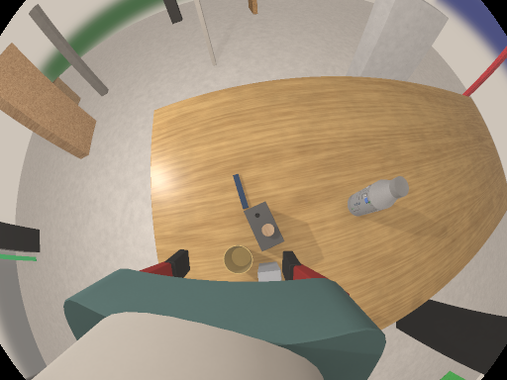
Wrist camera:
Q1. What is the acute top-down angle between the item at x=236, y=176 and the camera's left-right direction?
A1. Roughly 72°

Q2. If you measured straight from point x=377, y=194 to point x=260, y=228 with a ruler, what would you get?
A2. Roughly 190mm

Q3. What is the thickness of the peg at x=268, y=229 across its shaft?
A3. Roughly 19mm

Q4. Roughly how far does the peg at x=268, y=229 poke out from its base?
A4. Roughly 8mm

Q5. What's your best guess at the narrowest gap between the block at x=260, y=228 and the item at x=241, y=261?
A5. Roughly 18mm

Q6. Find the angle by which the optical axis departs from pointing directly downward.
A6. Roughly 15°

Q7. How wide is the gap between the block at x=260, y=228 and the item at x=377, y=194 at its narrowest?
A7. Roughly 153mm

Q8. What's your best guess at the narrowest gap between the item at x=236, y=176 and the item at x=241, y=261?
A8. Roughly 70mm

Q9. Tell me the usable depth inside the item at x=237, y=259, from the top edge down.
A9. Roughly 45mm

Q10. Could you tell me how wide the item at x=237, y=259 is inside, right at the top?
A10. Roughly 46mm

